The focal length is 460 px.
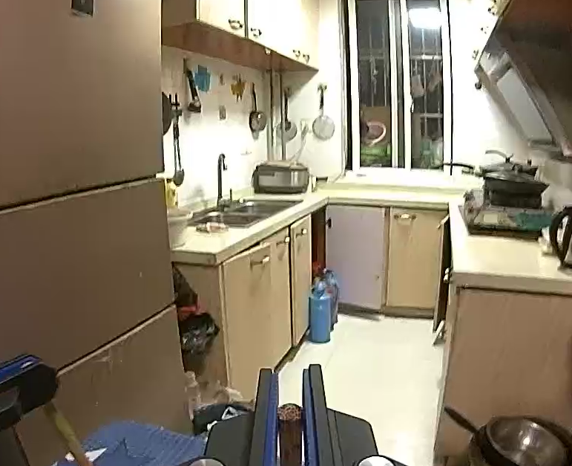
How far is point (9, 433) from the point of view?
2.413ft

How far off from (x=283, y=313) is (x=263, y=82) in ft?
5.704

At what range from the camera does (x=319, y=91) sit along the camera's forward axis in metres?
3.224

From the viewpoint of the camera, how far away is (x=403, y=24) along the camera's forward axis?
3.029m

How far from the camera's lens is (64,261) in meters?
0.850

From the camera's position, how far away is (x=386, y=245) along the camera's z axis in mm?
2827

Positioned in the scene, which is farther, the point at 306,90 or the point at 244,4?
the point at 306,90

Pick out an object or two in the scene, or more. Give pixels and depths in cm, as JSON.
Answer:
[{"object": "tall fridge", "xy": [52, 170], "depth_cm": 80.3}]

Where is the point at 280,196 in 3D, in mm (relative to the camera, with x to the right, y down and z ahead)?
(-33, -234, 2943)

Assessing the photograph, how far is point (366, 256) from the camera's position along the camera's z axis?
2.893 meters

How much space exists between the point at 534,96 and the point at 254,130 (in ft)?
6.333

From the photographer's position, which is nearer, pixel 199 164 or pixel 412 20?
pixel 199 164

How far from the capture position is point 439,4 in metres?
2.899

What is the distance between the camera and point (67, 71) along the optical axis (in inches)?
31.74

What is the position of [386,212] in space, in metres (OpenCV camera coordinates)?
(0.626, -0.132, 2.800)

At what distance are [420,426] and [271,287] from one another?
0.908 meters

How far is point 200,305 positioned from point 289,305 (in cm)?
75.7

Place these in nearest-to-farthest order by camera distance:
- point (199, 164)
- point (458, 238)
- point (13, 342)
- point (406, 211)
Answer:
point (13, 342) → point (458, 238) → point (199, 164) → point (406, 211)
